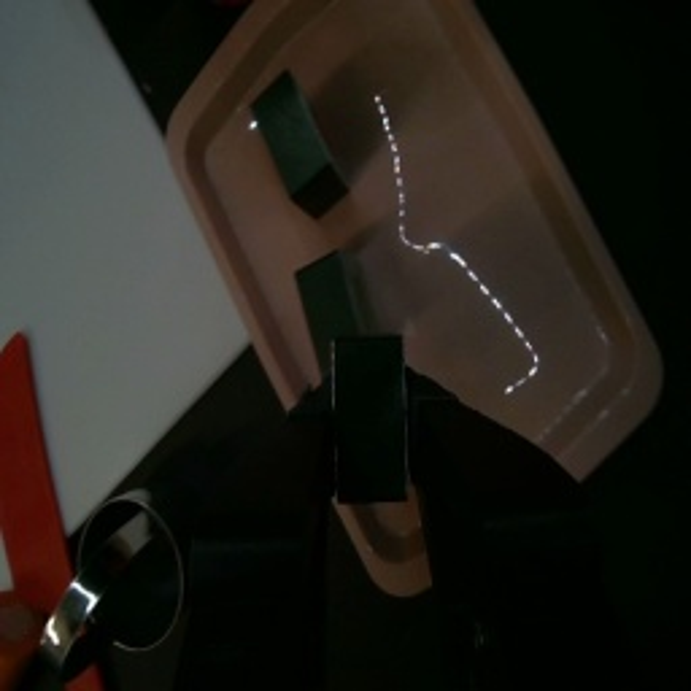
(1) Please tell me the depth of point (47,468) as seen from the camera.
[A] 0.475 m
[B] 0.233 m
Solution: B
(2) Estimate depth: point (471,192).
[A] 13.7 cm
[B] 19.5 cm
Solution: B
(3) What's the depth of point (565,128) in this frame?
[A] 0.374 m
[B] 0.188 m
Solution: B
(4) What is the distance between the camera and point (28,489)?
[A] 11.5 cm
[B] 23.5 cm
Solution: B
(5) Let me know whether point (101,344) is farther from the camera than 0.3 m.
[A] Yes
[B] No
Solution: B
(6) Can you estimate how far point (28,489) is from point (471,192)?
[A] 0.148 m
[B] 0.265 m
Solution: B
